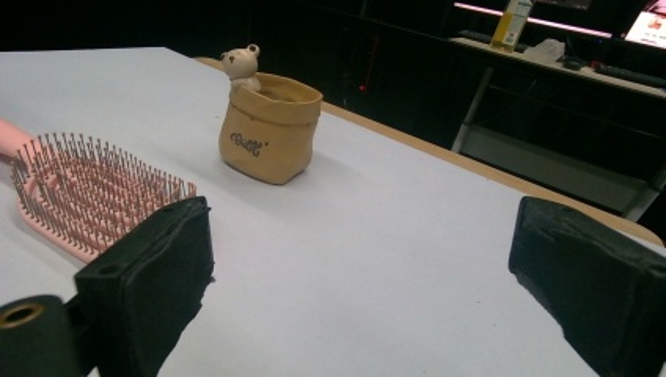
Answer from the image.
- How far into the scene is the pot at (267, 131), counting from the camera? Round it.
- 11 inches
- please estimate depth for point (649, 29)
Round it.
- 48 inches
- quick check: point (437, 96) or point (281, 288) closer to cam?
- Point (281, 288)
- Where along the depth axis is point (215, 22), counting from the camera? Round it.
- 55 inches
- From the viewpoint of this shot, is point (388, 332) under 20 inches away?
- Yes
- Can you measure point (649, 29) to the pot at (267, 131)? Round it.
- 63 inches
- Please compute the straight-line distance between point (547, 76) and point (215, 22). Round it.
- 49 inches
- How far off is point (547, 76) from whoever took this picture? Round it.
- 37 inches
